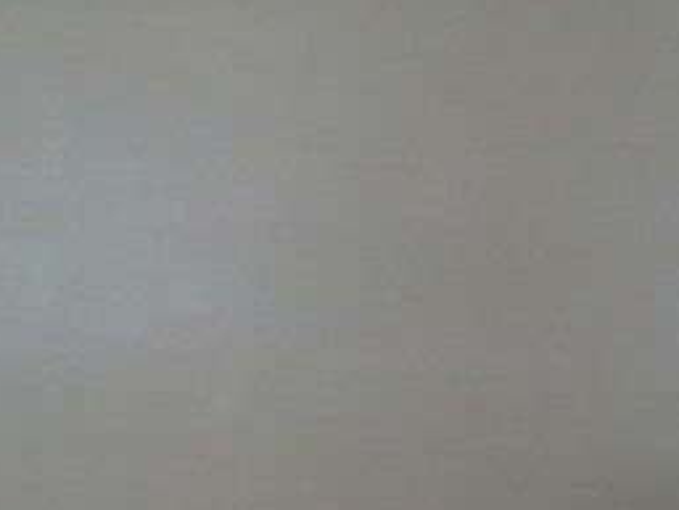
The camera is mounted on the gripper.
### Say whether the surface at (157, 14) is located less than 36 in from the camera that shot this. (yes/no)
yes

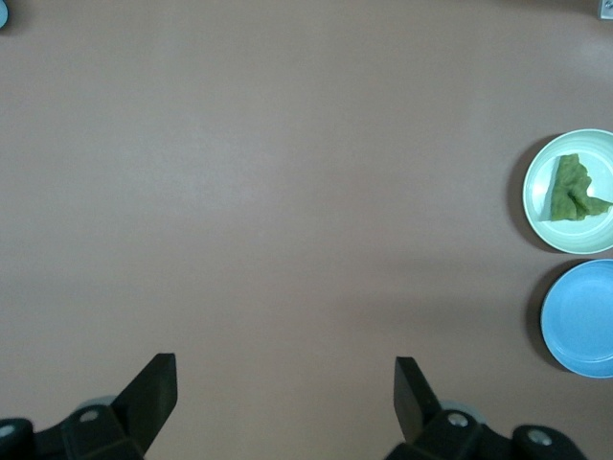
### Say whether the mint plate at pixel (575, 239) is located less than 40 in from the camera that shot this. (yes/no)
yes

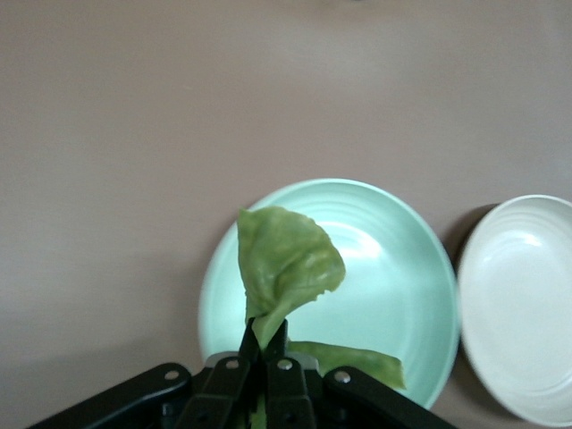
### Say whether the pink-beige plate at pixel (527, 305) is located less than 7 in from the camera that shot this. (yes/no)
no

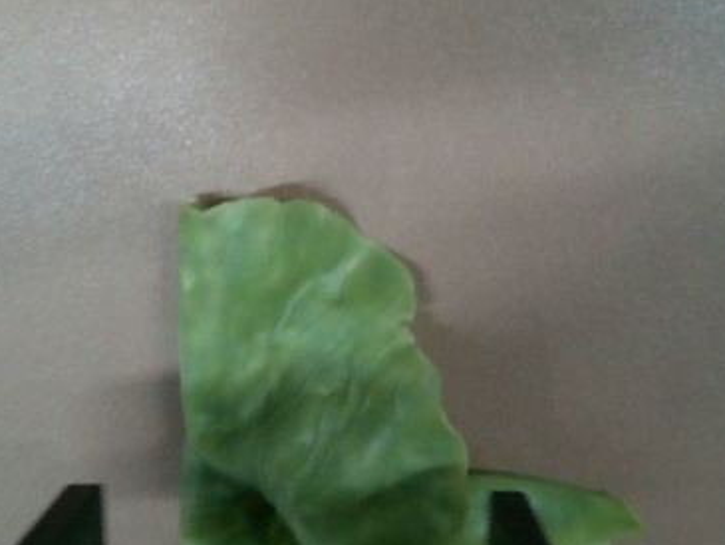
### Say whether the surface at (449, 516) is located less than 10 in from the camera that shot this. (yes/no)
yes

